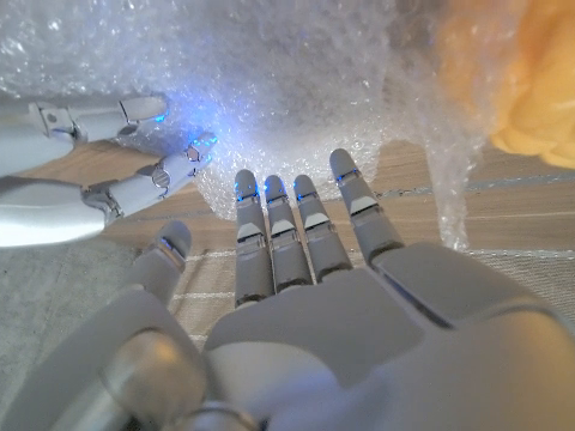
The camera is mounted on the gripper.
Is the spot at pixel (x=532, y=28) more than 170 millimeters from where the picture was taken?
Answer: No
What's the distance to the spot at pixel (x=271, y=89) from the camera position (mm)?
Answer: Somewhere near 184 millimeters.
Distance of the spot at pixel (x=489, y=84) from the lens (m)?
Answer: It's roughly 0.091 meters from the lens.
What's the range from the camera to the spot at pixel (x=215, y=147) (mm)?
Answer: Approximately 245 millimeters.
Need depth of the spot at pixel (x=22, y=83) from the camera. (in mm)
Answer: That's 189 millimeters.
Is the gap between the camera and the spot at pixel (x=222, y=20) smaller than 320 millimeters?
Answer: Yes
